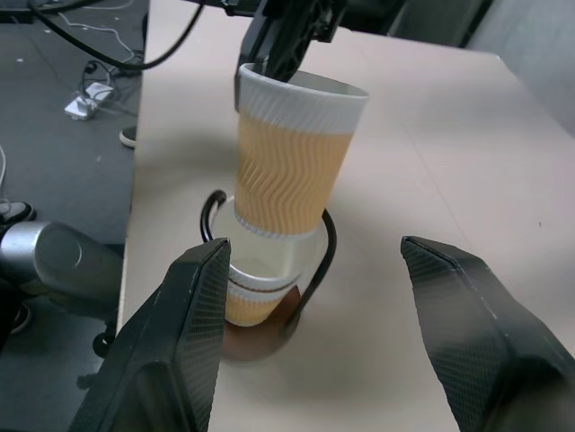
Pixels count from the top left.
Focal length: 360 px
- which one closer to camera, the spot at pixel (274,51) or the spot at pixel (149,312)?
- The spot at pixel (149,312).
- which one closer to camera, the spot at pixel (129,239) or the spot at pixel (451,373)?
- The spot at pixel (451,373).
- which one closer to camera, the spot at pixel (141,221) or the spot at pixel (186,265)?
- The spot at pixel (186,265).
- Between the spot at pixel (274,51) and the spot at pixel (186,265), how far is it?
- About 0.147 m.
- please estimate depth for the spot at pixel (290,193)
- About 0.183 m.
